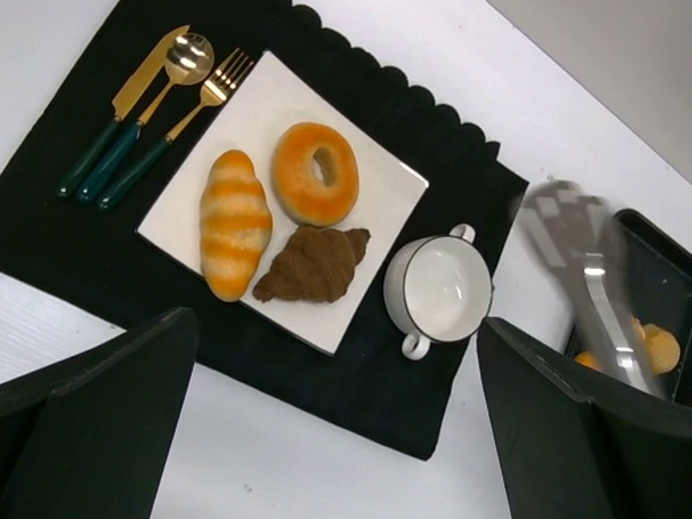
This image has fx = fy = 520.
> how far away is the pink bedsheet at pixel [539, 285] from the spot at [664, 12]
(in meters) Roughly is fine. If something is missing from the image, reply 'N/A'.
N/A
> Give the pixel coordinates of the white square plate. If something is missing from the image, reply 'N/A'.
[382, 194]
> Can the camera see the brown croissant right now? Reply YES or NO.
YES
